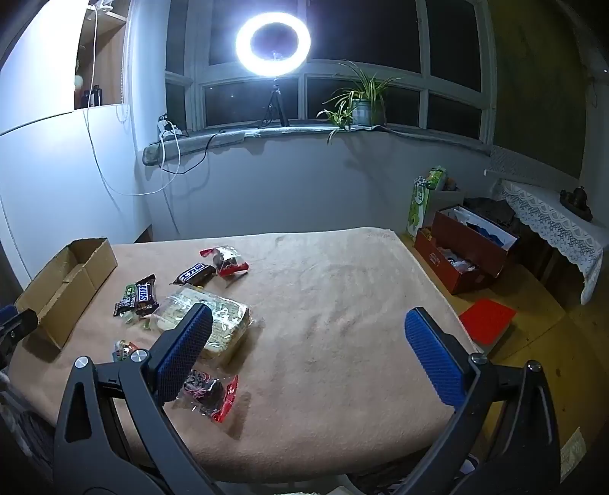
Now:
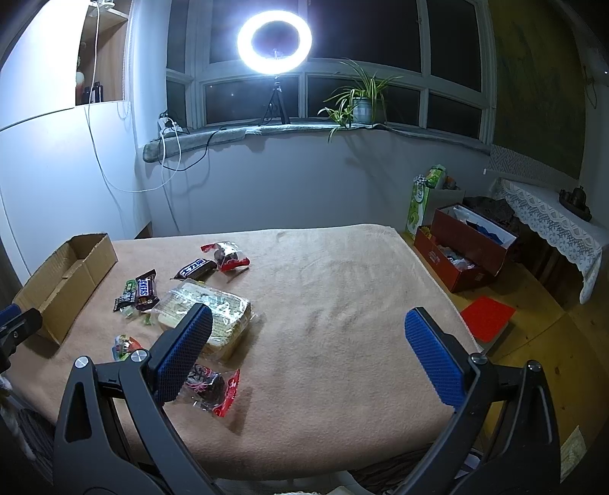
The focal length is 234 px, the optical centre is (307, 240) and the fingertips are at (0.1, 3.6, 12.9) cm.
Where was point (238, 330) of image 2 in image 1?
[236, 336]
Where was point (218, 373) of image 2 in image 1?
[217, 379]
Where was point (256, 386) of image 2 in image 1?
[254, 391]
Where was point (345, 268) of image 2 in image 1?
[344, 272]
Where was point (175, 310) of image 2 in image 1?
[174, 316]
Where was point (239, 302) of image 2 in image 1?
[238, 307]
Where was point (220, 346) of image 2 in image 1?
[219, 352]
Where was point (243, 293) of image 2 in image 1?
[242, 298]
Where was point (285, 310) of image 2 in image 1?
[283, 315]
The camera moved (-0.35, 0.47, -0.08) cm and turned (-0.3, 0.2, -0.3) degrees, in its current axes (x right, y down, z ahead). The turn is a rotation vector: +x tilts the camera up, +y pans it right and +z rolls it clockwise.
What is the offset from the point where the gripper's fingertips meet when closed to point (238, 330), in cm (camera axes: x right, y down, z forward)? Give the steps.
Same point in image 1: (236, 336)
Lens distortion: small
Without the rotation = (236, 336) rotated by (0.3, -0.2, 0.3) degrees = (235, 334)
Shift in y = 334 - 330 = 4 px, too small to triangulate
Depth ≈ 23.6 cm
Right of the camera ≈ -7.6 cm
Down from the camera ≈ 9.9 cm
From the fingertips = (right, down, depth) - fingertips = (-7.6, 9.9, 23.6) - (0.1, 3.6, 12.9) = (-7.7, 6.3, 10.7) cm
Between the fingers? no
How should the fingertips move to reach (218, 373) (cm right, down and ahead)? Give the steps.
Same point in image 1: (217, 379)
Lens distortion: too large to triangulate
Depth ≈ 18.7 cm
Right of the camera ≈ -8.6 cm
Down from the camera ≈ 12.9 cm
From the fingertips = (right, down, depth) - fingertips = (-8.6, 12.9, 18.7) - (0.1, 3.6, 12.9) = (-8.7, 9.3, 5.8) cm
Between the fingers? no
